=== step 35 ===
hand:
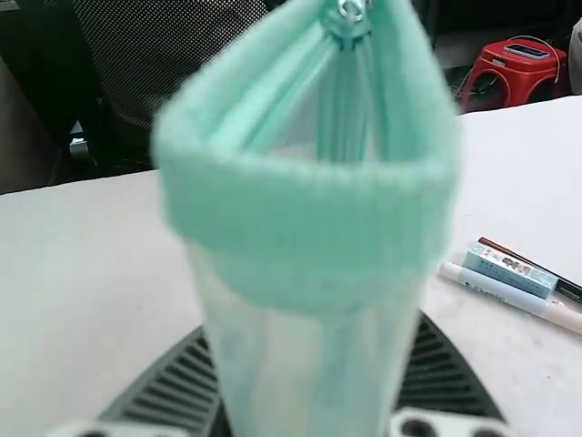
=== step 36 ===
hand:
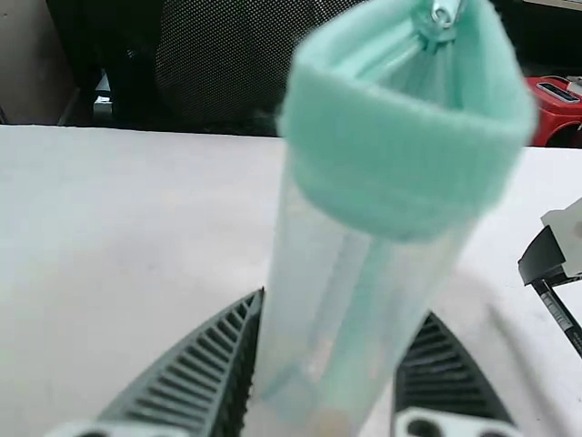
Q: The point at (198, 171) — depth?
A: Approx. 14.2 in.
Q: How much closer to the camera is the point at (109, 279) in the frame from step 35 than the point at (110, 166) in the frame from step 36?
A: 1.9 in.
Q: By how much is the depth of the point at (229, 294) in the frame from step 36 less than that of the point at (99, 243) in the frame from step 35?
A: 2.7 in.
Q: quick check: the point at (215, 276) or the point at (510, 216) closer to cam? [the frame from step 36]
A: The point at (215, 276).
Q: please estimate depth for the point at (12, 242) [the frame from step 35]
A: Approx. 13.9 in.
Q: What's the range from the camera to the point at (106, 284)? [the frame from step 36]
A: Approx. 10.7 in.
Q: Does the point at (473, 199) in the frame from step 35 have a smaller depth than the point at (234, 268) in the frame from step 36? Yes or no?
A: No.
